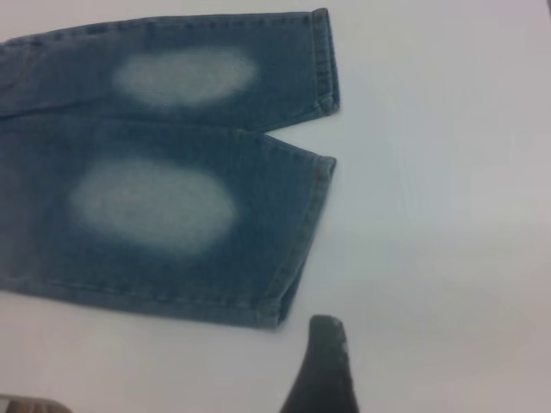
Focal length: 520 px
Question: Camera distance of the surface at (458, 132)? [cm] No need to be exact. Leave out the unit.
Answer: 53

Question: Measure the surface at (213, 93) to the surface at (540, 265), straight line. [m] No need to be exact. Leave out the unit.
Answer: 0.38

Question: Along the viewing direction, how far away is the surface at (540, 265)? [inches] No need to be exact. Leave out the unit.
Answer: 17

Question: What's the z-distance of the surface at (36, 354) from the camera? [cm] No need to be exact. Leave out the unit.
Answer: 45

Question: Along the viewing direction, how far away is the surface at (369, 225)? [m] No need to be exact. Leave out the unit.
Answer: 0.48

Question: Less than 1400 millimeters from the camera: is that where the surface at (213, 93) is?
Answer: yes

